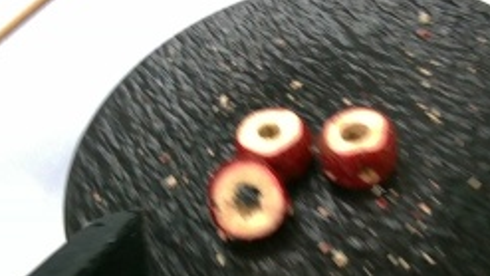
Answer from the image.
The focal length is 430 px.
(1) Before I do anything, I need to know how wide the small red fruit at <356, 145> is. I need it in centimeters. No need to be exact. Tell me briefly.
Solution: 3 cm
